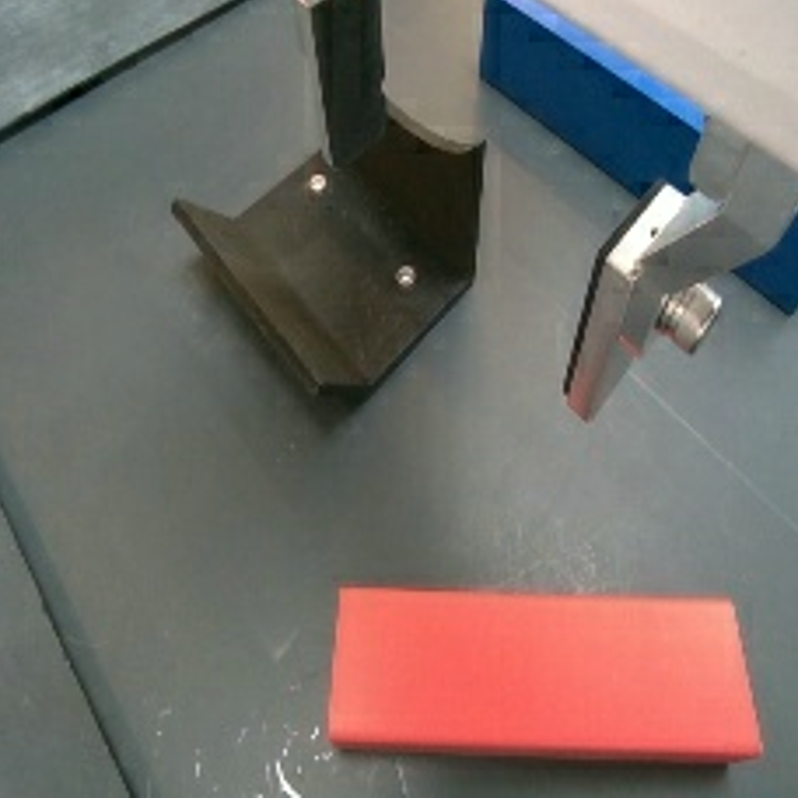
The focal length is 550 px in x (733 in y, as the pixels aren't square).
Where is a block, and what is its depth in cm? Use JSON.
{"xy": [610, 677], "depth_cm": 19.5}
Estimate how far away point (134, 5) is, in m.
0.381
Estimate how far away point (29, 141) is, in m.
0.352
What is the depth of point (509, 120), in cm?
36.4
